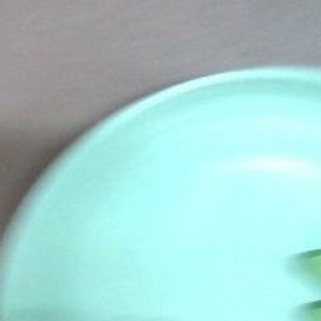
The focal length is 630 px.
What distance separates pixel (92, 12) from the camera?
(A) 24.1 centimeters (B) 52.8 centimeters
(A)
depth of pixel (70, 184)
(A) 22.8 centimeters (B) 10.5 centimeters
(A)
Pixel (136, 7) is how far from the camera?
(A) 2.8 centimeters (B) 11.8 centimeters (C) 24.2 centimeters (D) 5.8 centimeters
(C)
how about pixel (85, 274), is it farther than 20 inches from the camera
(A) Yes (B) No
(B)
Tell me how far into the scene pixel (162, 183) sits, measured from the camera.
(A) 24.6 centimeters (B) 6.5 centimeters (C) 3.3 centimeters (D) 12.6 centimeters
(A)
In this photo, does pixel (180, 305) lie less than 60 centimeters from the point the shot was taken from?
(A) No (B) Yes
(B)
